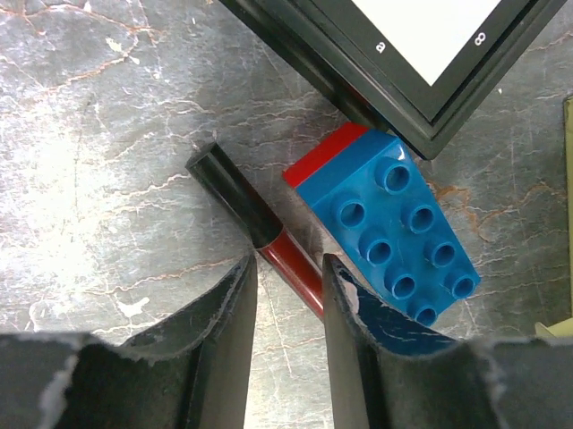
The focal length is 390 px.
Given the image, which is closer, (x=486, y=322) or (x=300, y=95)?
(x=300, y=95)

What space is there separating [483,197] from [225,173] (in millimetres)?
114

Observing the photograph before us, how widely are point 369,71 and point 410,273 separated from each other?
0.063m

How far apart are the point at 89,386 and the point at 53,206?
114 millimetres

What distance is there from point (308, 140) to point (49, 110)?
3.29 inches

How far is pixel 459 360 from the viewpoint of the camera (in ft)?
0.114

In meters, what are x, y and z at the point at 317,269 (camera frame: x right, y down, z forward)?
(0.012, 0.022, 0.151)

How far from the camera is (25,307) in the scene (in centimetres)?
13.7

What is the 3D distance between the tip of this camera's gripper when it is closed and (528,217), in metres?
0.118

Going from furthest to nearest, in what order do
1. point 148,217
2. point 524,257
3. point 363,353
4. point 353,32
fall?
point 524,257
point 148,217
point 353,32
point 363,353

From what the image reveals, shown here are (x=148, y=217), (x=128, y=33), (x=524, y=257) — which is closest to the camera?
(x=128, y=33)

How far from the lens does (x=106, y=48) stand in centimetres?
11.7

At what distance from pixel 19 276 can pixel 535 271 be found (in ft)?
0.737

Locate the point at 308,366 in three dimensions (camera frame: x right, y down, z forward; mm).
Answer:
(10, 70, 177)

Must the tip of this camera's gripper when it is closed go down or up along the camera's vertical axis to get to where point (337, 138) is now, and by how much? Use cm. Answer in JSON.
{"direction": "up", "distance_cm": 4.6}

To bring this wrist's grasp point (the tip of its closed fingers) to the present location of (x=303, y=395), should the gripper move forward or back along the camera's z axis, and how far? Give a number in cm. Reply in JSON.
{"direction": "forward", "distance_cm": 3.3}

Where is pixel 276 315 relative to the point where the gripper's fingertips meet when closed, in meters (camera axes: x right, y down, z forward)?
(-0.005, 0.023, 0.014)

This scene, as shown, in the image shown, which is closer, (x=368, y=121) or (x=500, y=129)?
(x=368, y=121)

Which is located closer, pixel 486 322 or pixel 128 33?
pixel 128 33

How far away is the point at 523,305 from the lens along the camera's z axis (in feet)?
0.645

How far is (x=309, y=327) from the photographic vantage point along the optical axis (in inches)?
6.67

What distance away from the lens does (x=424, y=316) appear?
133 millimetres

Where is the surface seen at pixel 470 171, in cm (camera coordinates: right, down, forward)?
(7.8, -1.8, 16.1)

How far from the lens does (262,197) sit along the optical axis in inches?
5.67

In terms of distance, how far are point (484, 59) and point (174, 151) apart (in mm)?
99

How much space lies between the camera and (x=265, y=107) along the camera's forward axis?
134 mm

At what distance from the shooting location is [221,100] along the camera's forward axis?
0.424 ft
